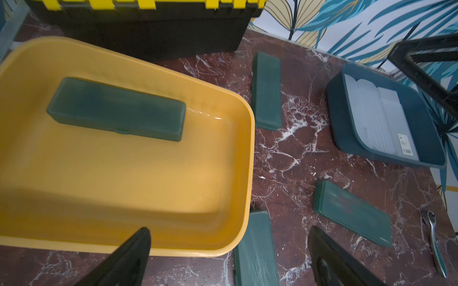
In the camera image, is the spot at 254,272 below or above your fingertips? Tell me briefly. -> In the camera image, the spot at 254,272 is below the fingertips.
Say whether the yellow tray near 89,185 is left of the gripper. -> Yes
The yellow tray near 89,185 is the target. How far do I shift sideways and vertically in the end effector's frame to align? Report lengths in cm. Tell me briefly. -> Shift 21.5 centimeters to the left and 8.0 centimeters down.
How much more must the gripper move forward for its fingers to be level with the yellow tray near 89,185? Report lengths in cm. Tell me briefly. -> Looks like 13.0 centimeters.
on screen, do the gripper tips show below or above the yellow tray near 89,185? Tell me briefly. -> The gripper tips appear below the yellow tray near 89,185 in the picture.
